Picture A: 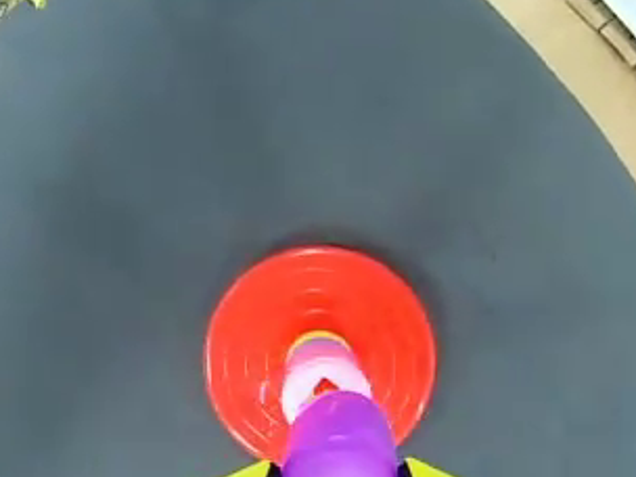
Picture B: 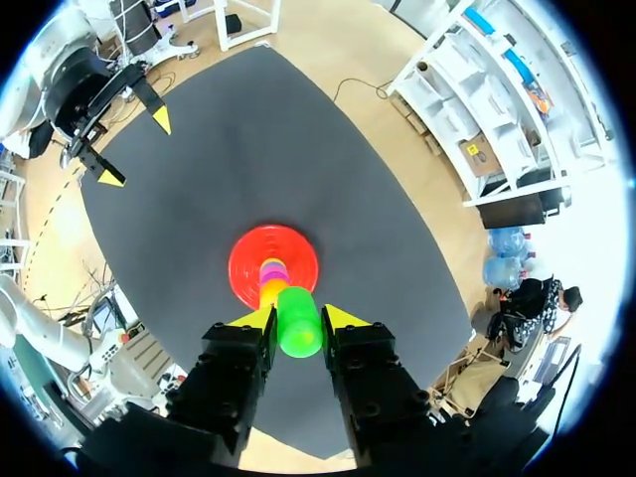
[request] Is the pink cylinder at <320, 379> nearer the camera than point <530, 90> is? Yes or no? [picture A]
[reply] yes
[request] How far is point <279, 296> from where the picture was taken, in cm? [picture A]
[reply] 31.1
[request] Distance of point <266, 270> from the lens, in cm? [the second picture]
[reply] 30.1
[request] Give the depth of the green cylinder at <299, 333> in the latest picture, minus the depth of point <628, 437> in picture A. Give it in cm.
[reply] -21.2
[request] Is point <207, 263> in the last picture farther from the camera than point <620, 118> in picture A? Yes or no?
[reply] no
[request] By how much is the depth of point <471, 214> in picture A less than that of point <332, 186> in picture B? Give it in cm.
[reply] 8.2
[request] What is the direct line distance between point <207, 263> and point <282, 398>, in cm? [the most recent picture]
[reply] 35.8
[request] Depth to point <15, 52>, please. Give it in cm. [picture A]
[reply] 37.3
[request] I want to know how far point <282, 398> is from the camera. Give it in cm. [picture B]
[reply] 38.1
